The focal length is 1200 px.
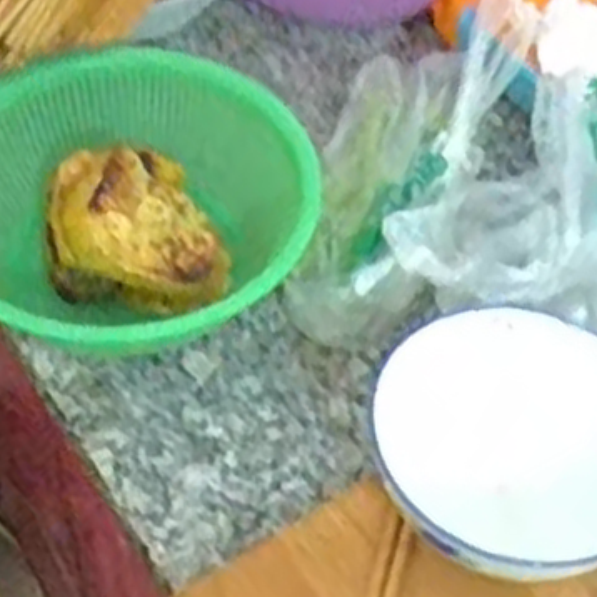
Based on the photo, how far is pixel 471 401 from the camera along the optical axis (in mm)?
632

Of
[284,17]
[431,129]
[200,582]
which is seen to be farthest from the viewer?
[284,17]

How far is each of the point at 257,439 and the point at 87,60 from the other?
0.27m

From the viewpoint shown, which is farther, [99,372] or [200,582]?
[99,372]

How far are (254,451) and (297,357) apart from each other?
2.76 inches

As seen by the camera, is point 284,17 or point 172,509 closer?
point 172,509

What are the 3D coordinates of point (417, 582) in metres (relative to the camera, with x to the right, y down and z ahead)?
(0.060, 0.144, 0.614)

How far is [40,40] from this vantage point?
73.9cm

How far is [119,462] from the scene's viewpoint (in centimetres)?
67.1

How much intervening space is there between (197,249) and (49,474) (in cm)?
75.2

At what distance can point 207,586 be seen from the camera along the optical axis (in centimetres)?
61.3

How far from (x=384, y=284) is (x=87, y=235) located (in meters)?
0.18

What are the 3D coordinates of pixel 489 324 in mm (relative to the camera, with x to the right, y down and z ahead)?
(100, 13, 636)

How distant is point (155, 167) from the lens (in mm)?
740

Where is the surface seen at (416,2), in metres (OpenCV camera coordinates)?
(0.088, -0.221, 0.894)

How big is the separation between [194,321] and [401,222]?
0.447 feet

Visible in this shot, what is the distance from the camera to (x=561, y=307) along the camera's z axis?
0.68 meters

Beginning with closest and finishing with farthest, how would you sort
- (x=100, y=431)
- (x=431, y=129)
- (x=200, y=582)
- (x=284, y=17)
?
(x=200, y=582), (x=100, y=431), (x=431, y=129), (x=284, y=17)

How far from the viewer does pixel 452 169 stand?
74.7cm

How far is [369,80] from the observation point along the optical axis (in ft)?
2.64

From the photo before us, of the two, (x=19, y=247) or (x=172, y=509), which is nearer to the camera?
(x=172, y=509)

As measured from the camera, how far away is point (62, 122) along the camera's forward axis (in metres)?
0.78

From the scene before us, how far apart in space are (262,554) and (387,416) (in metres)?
0.10
